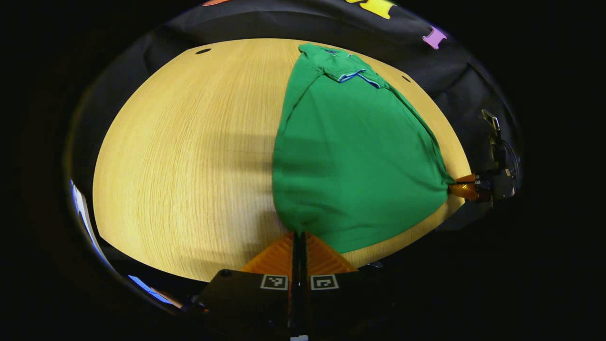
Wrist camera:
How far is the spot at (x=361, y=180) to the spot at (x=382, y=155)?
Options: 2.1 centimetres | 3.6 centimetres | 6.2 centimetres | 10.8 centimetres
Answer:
6.2 centimetres
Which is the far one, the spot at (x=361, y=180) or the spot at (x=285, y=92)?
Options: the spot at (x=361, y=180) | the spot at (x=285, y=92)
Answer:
the spot at (x=285, y=92)
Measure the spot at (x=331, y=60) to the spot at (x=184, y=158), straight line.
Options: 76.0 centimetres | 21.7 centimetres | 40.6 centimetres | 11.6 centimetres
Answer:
40.6 centimetres
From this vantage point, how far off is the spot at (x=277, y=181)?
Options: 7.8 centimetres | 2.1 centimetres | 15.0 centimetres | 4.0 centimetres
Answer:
15.0 centimetres
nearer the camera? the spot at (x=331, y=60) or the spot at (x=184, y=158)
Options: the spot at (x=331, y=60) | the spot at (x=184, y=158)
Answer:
the spot at (x=184, y=158)
